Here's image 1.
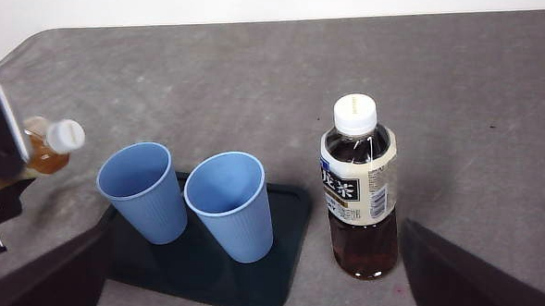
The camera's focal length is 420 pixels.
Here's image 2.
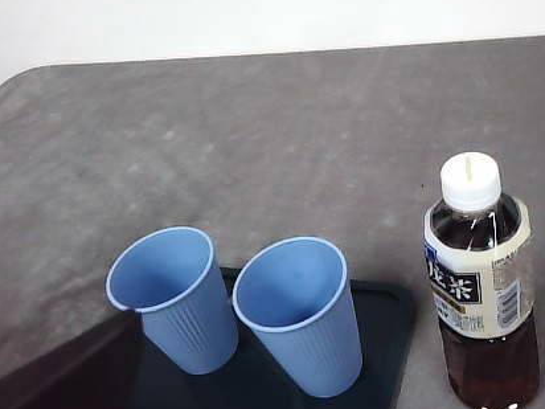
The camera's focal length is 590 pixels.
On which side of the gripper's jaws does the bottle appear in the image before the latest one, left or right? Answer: Right.
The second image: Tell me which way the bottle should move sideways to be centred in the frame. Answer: Left.
